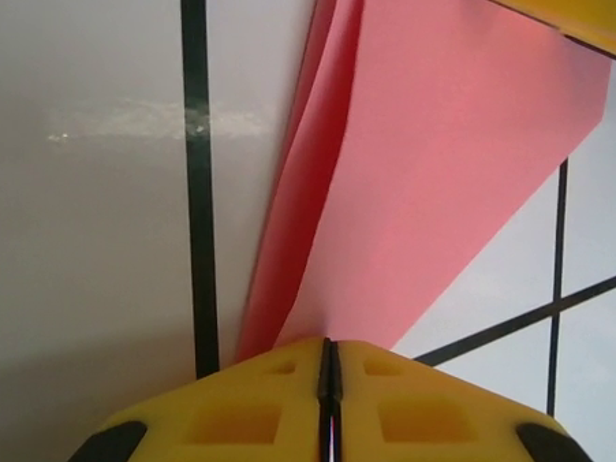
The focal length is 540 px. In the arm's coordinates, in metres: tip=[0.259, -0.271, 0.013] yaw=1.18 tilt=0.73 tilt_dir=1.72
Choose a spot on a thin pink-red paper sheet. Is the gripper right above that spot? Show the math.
Thin pink-red paper sheet: at (440, 103)
Going straight down, the gripper lands at: (312, 352)
Error right in the image ≈ 0.031 m
Error up in the image ≈ 0.045 m
Image right, in the arm's axes = (cos(yaw), sin(yaw)) = (cos(1.18), sin(1.18)) = (0.381, 0.925)
Image up, in the arm's axes = (-sin(yaw), cos(yaw)) = (-0.925, 0.381)
Move = error right · image right + error up · image up = 0.031 · (0.381, 0.925) + 0.045 · (-0.925, 0.381) = (-0.030, 0.046) m
New position = tip + move = (0.259, -0.271) + (-0.030, 0.046) = (0.229, -0.225) m
Length of the move = √((-0.030)² + 0.046²) = 0.055 m
Lined up (within 0.02 m)? 0.055 ≥ 0.02, so no
